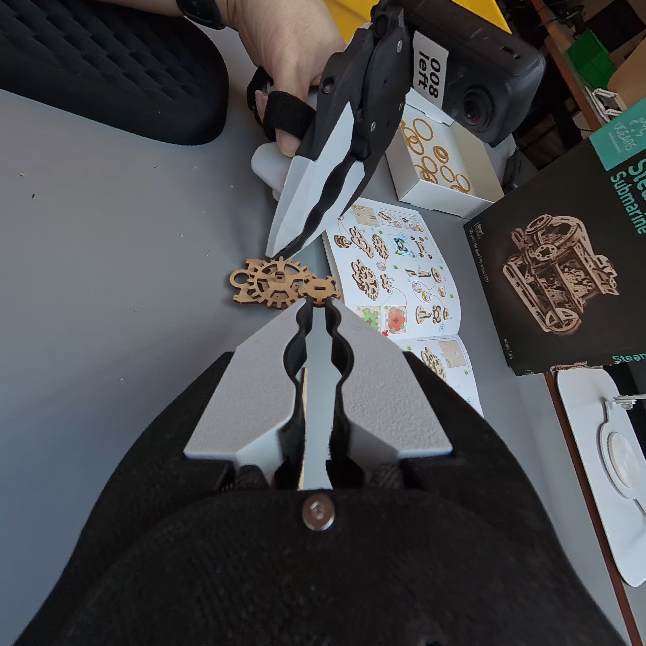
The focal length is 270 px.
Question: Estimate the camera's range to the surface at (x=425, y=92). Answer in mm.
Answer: Its depth is about 191 millimeters.

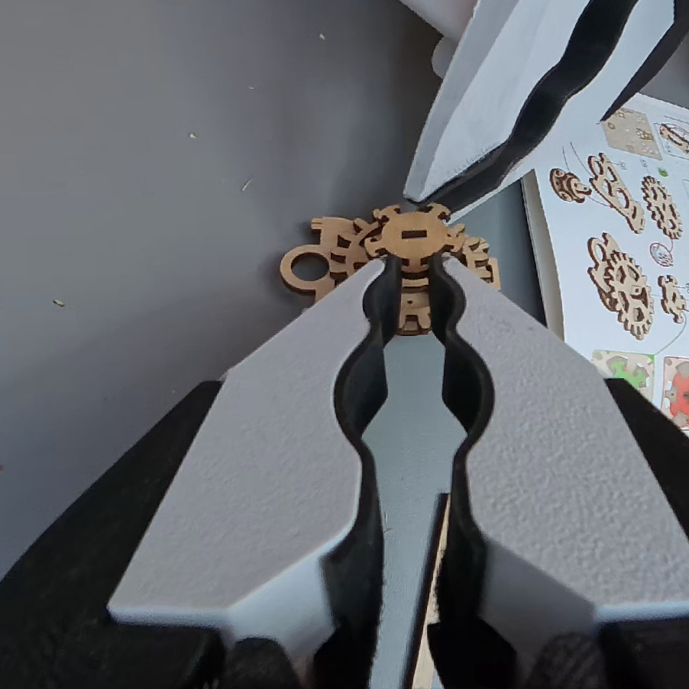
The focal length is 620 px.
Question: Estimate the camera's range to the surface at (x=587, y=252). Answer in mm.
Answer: Its depth is about 195 millimeters.

